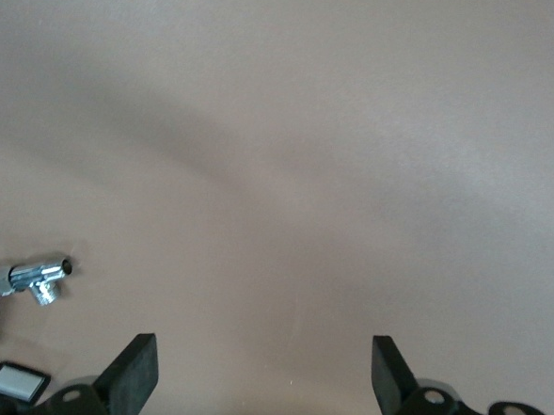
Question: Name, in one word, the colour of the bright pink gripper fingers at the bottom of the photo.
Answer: Black

Question: What's the as-the-crow-flies distance from the chrome fitting at (38, 278) to point (435, 117)? Roughly is fine.
Answer: About 360 mm, straight-line.

Question: Please report the distance between the lens and the chrome fitting at (38, 278). Roughly is fine.
Answer: Around 315 mm.

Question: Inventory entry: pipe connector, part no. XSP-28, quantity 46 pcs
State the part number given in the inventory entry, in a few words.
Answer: XSP-28

Question: What's the camera's distance to point (272, 54)? Roughly is fine.
Answer: It's roughly 276 mm from the lens.

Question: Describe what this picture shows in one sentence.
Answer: A shiny T-shaped metal fitting lies at the left of a plain beige-grey surface, with the dark gripper fingers visible along the bottom edge.

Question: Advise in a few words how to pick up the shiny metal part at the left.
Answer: Grip it firmly around its body

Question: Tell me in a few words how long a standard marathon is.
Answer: About 42.2 kilometres

